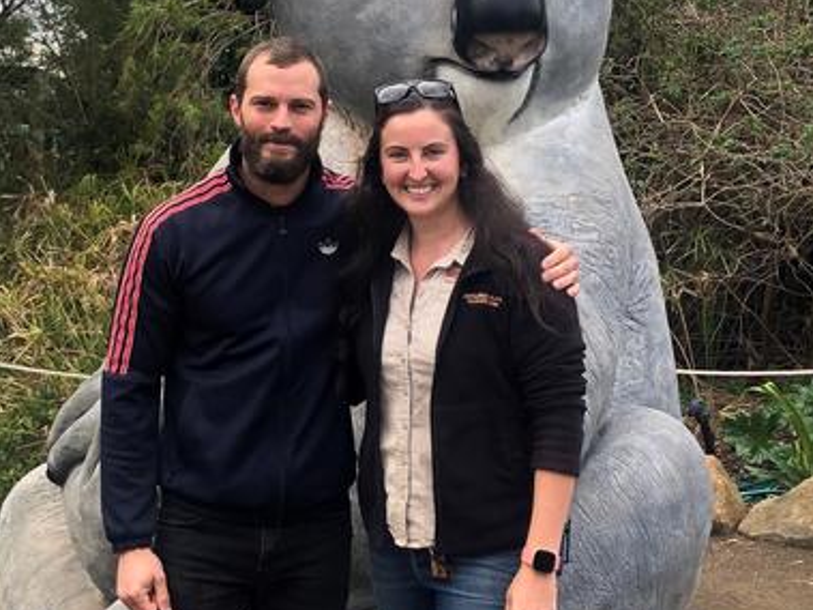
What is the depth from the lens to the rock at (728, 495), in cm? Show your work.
Opposite edges: (713, 455), (724, 535)
Real span parallel to the image plane: about 32.0 cm
Span in pixels = sqrt((724 - 713)^2 + (535 - 455)^2) = 81 px
Focal length: about 1570 px
Distance = focal length * real span / span in pixels = 1570 * 32.0 / 81 = 620.2 cm
